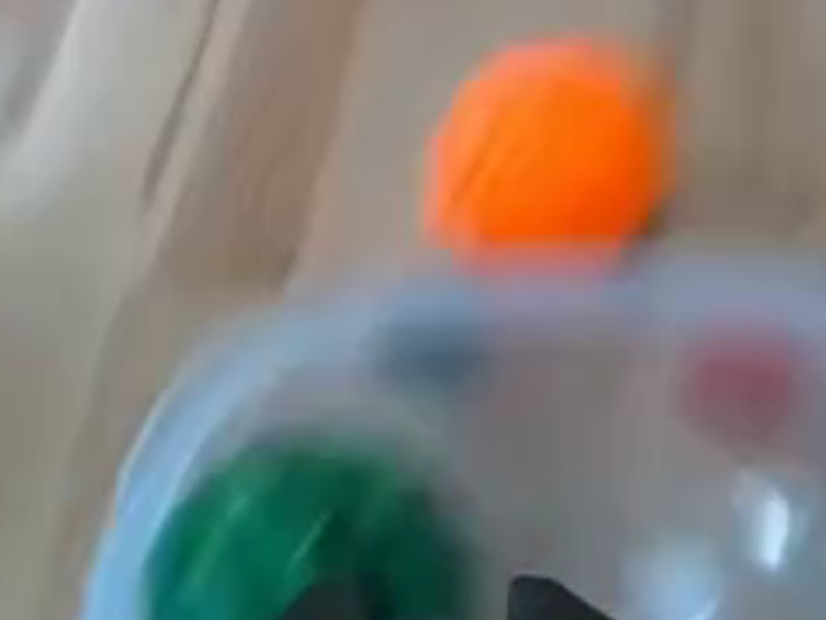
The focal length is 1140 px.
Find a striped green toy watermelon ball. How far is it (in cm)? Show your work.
Location: (313, 513)
Edge pixels: (144, 592), (444, 509)
Apparent span = √((444 − 144)² + (592 − 509)²) = 311 px
Real span ≈ 5.4 cm
Distance from the camera = focal length × real span ÷ apparent span = 1140 × 5.4 ÷ 311 = 19.8 cm
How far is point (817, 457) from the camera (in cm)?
23.5
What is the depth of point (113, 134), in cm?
31.5
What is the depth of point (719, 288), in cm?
21.5
